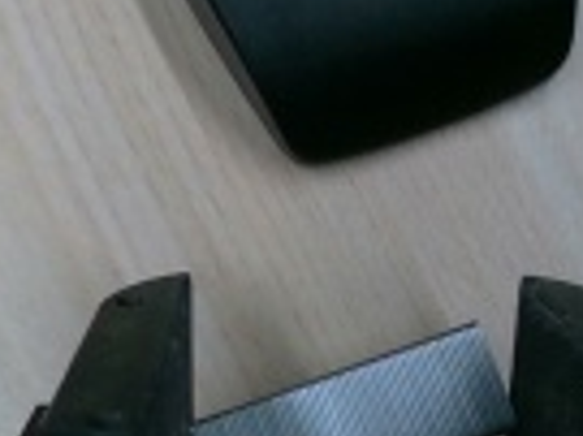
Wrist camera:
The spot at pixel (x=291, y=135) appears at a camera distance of 11.5 cm.
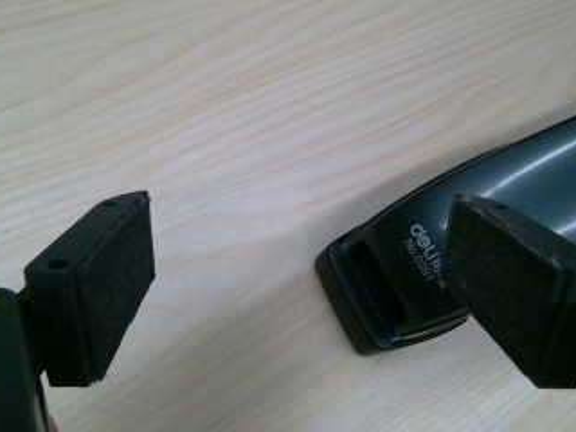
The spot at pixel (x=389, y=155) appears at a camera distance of 20.0 cm.
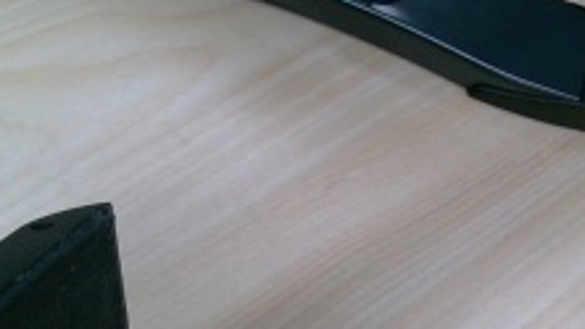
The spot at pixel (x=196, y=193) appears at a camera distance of 17.7 cm.
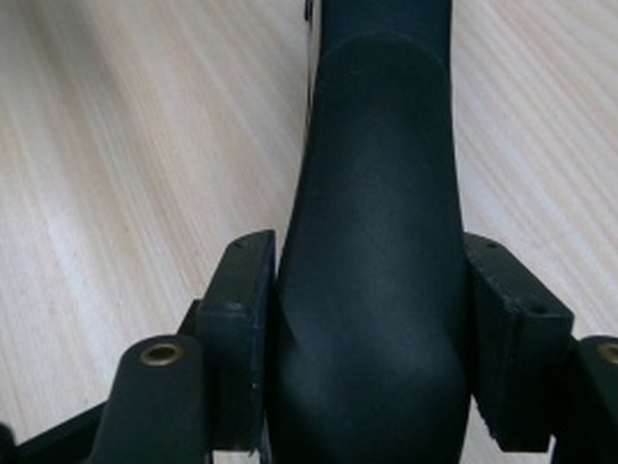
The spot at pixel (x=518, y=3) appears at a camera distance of 22.9 cm.
